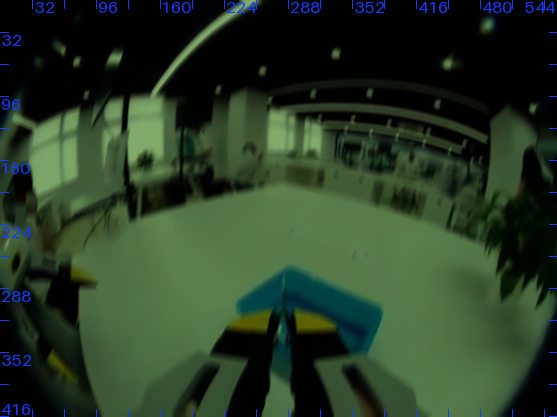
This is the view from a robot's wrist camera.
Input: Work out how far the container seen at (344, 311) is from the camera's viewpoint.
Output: Roughly 24.2 centimetres from the viewpoint.
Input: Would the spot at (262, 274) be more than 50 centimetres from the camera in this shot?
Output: no
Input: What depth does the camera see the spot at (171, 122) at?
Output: 331.1 centimetres from the camera.
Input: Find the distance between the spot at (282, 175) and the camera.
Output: Around 326.6 centimetres.
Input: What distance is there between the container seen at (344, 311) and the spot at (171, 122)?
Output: Looks like 478.7 centimetres.
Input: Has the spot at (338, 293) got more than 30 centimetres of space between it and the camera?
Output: no
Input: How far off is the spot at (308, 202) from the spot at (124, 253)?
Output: Approximately 73.3 centimetres.
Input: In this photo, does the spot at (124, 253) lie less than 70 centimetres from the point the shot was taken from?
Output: yes
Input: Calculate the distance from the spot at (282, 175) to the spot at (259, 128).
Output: Close to 153.7 centimetres.
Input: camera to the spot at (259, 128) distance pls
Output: Estimated at 385.1 centimetres.
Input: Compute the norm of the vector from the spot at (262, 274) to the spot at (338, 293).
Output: They're about 16.2 centimetres apart.
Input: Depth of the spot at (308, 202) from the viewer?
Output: Around 82.1 centimetres.
